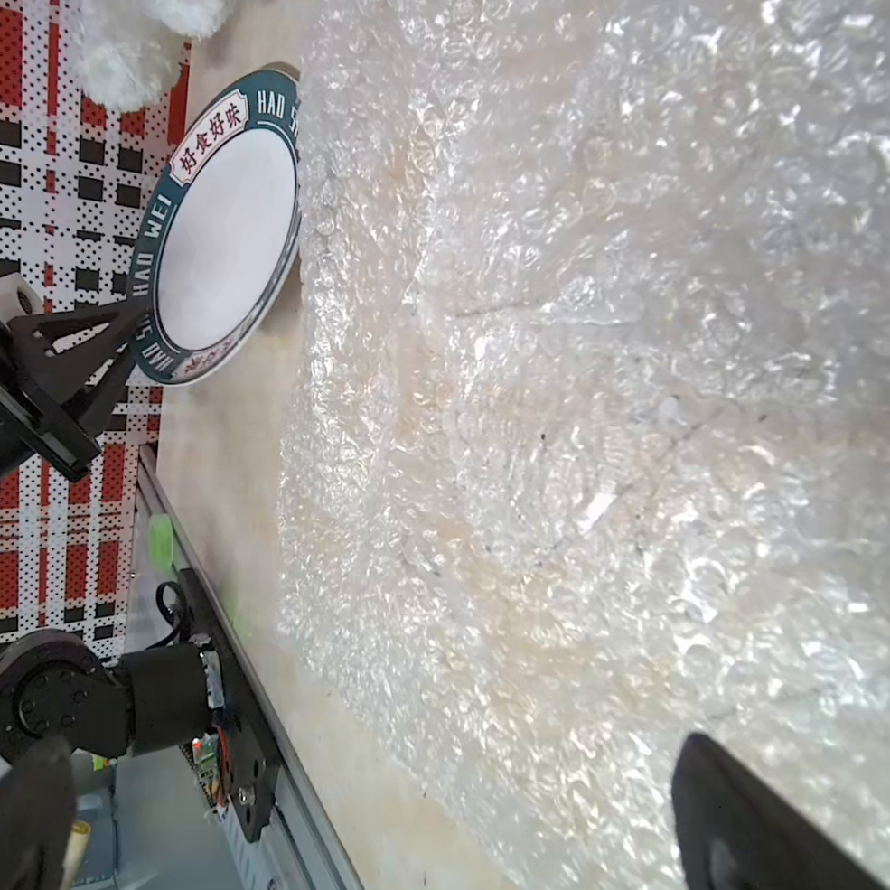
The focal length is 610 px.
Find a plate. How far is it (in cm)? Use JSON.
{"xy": [220, 225], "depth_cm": 41.1}
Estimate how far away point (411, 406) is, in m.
0.242
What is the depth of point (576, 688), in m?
0.176
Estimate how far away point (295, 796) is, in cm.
34.7
